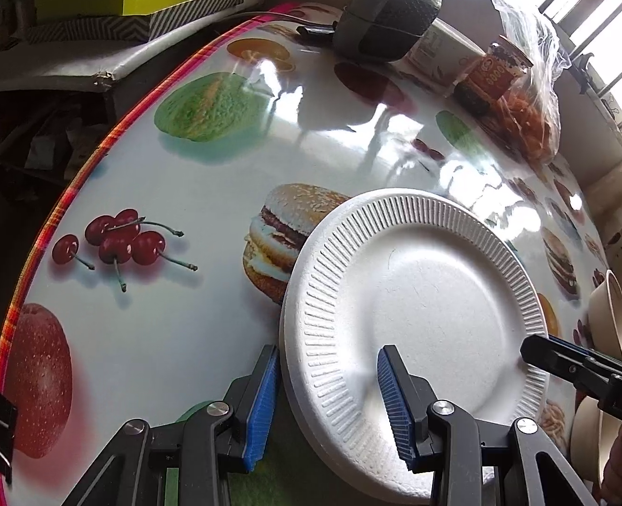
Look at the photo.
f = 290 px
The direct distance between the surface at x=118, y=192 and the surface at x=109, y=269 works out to 4.7 centimeters.
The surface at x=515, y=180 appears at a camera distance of 29.5 centimeters.
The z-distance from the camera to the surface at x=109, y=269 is 11.7 centimeters.
